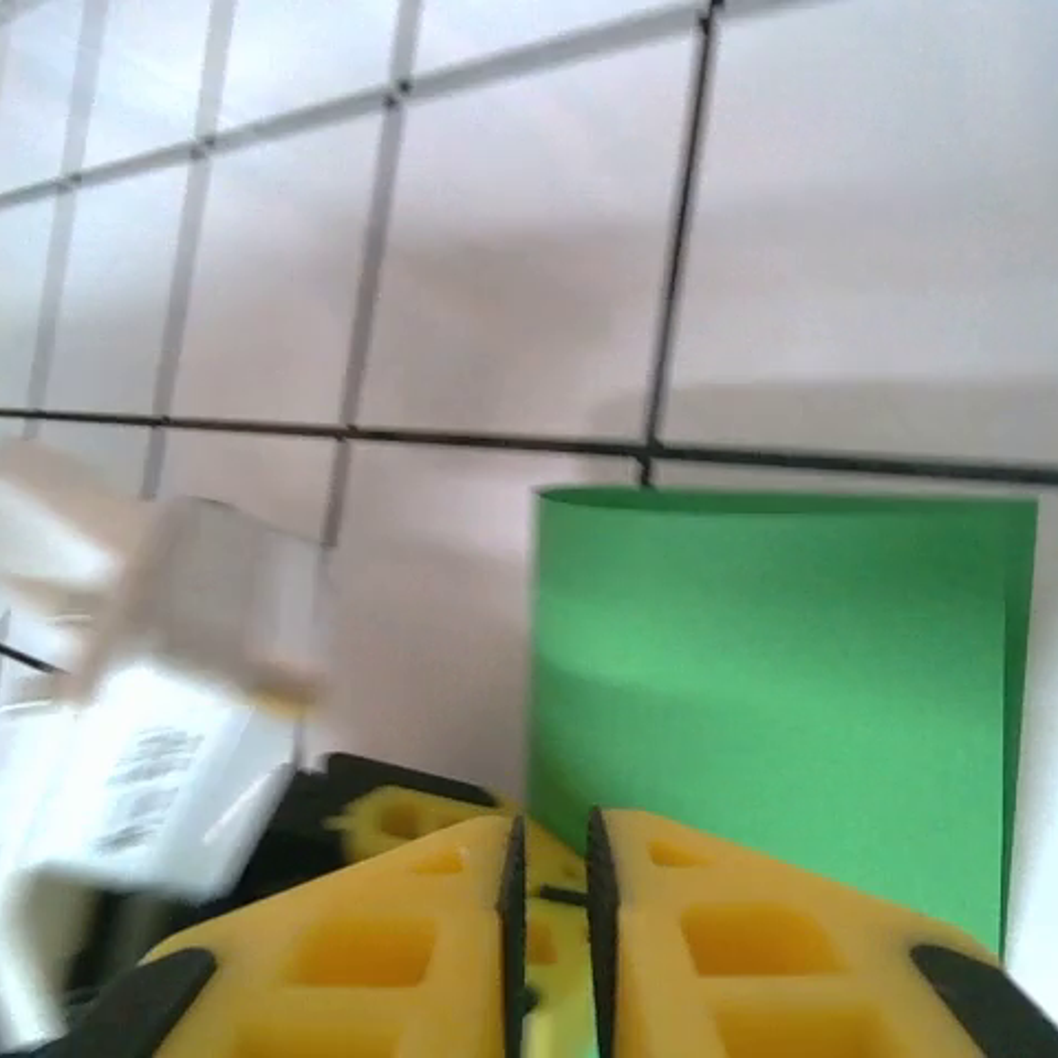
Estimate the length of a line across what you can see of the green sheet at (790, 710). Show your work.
Actual size ~ 9.1 cm
Edge pixels: (532, 696), (1018, 724)
Apparent size = sqrt((1018 - 532)**2 + (724 - 696)**2) = 487 px
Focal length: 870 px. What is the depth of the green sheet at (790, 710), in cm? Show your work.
Distance = focal length * actual size / apparent size = 870 * 9.1 / 487 = 16.3 cm
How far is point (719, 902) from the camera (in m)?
0.071
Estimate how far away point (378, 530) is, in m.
0.240
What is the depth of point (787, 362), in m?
0.176
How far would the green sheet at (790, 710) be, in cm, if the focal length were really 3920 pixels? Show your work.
Distance = focal length * actual size / apparent size = 3920 * 9.1 / 487 = 73.2 cm
